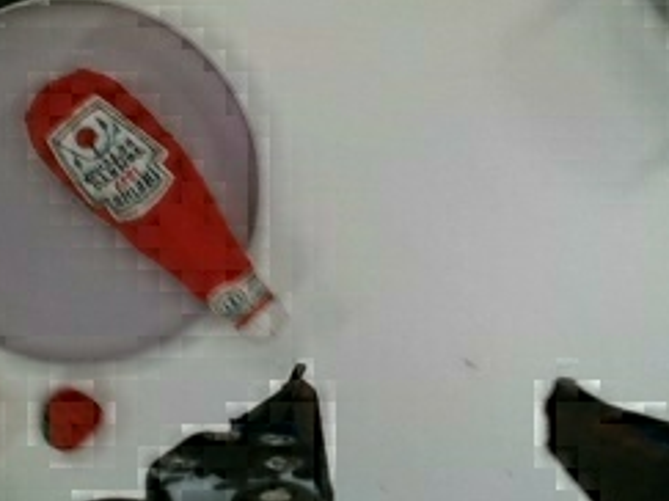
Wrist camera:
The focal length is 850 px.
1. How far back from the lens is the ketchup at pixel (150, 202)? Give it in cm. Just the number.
52.3
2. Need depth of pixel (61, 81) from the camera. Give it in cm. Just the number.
54.0
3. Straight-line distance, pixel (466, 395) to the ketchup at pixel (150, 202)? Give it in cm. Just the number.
24.9
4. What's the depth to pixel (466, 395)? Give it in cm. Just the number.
58.3
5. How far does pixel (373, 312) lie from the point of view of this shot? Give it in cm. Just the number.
57.8
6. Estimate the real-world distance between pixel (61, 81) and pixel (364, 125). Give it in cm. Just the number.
20.2
